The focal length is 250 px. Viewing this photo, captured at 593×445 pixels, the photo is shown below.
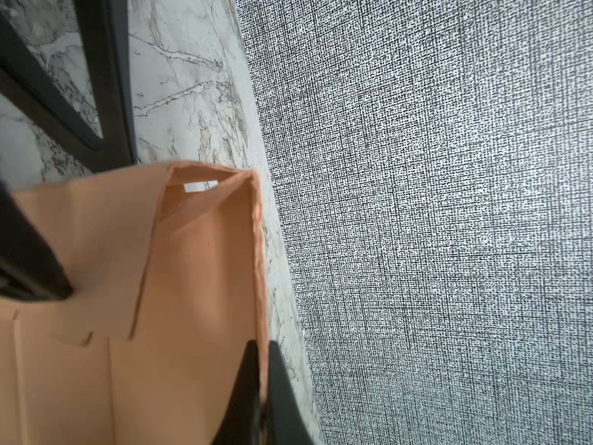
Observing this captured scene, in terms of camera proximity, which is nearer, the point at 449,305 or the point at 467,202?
the point at 467,202

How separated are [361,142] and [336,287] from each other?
24.9 cm

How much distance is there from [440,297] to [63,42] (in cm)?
53.9

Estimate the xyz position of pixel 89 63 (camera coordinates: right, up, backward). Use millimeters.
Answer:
(-60, 44, -64)

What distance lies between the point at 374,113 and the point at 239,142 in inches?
8.66

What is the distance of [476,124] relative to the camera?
14.92 inches

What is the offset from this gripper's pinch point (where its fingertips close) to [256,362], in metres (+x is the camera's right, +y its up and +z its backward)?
(0.000, 0.005, 0.015)

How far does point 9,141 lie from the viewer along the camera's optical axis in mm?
109

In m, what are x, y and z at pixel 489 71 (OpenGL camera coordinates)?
(0.251, 0.188, -0.361)

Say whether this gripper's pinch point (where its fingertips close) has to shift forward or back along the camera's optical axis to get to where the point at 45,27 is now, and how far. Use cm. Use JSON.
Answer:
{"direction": "forward", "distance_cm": 3.3}

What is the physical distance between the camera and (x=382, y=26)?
377 mm

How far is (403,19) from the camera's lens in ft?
1.212

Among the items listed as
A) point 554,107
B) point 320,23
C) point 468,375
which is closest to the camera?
point 554,107

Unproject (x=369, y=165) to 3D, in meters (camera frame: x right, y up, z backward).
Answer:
(0.116, 0.089, -0.427)

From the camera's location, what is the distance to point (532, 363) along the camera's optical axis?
1.423ft

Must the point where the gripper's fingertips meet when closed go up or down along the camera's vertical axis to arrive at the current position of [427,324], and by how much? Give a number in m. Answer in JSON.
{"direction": "down", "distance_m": 0.114}

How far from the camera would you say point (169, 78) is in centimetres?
22.2

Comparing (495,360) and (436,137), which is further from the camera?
(495,360)

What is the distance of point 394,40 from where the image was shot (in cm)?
37.9

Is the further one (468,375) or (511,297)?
(468,375)

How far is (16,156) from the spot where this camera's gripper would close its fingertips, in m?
0.156

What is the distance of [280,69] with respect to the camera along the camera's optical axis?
42.2 centimetres

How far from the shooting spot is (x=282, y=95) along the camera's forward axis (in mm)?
431

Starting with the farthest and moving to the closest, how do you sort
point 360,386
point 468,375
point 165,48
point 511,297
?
point 360,386
point 468,375
point 511,297
point 165,48

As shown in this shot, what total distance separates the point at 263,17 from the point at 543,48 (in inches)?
15.06

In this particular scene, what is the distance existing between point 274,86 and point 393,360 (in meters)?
0.512

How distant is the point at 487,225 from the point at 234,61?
1.422ft
